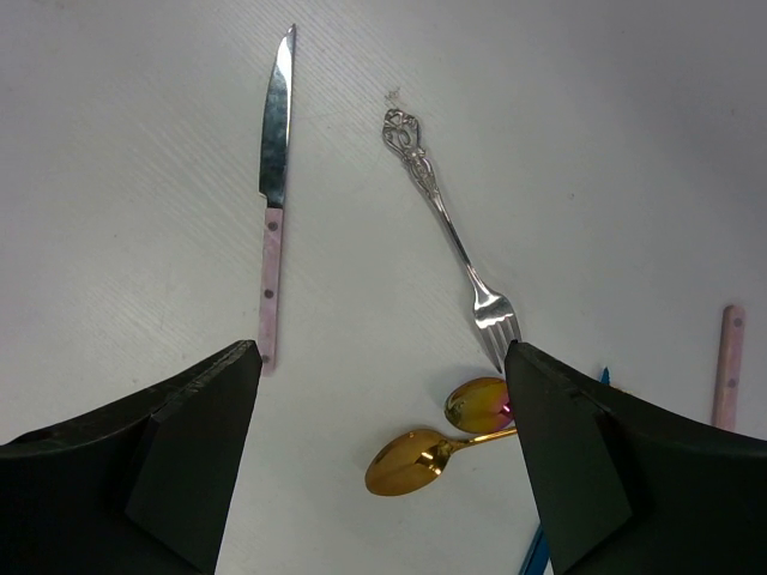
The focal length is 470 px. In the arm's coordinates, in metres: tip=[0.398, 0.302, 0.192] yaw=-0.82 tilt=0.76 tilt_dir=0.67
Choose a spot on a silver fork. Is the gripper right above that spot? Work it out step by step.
Silver fork: pixel (450, 229)
Where the gripper would land: (363, 290)
Error right in the picture ≈ 0.061 m
Error up in the picture ≈ 0.042 m
Picture right, in the arm's axes = (cos(yaw), sin(yaw)) = (cos(-0.82), sin(-0.82)) = (0.682, -0.731)
Picture up, in the arm's axes = (-sin(yaw), cos(yaw)) = (0.731, 0.682)
Move = error right × picture right + error up × picture up = 0.061 × (0.682, -0.731) + 0.042 × (0.731, 0.682) = (0.072, -0.016) m
New position = tip + move = (0.398, 0.302) + (0.072, -0.016) = (0.470, 0.286) m
Length of the move = √(0.072² + (-0.016)²) = 0.074 m
Lined up (within 0.02 m)? 0.074 ≥ 0.02, so no
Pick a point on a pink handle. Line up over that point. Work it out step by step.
Pink handle: pixel (728, 365)
Where the gripper would land: (363, 290)
Error right in the picture ≈ 0.274 m
Error up in the picture ≈ -0.061 m
Picture right, in the arm's axes = (cos(yaw), sin(yaw)) = (cos(-0.82), sin(-0.82)) = (0.682, -0.731)
Picture up, in the arm's axes = (-sin(yaw), cos(yaw)) = (0.731, 0.682)
Move = error right × picture right + error up × picture up = 0.274 × (0.682, -0.731) + (-0.061) × (0.731, 0.682) = (0.142, -0.242) m
New position = tip + move = (0.398, 0.302) + (0.142, -0.242) = (0.540, 0.060) m
Length of the move = √(0.142² + (-0.242)²) = 0.281 m
Lined up before moving (within 0.02 m)? 0.281 ≥ 0.02, so no
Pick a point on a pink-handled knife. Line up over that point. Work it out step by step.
Pink-handled knife: pixel (270, 240)
Where the gripper would land: (363, 290)
Error right in the picture ≈ -0.064 m
Error up in the picture ≈ 0.036 m
Picture right, in the arm's axes = (cos(yaw), sin(yaw)) = (cos(-0.82), sin(-0.82)) = (0.682, -0.731)
Picture up, in the arm's axes = (-sin(yaw), cos(yaw)) = (0.731, 0.682)
Move = error right × picture right + error up × picture up = -0.064 × (0.682, -0.731) + 0.036 × (0.731, 0.682) = (-0.017, 0.071) m
New position = tip + move = (0.398, 0.302) + (-0.017, 0.071) = (0.381, 0.373) m
Length of the move = √((-0.017)² + 0.071²) = 0.073 m
Lined up before moving (within 0.02 m)? 0.073 ≥ 0.02, so no
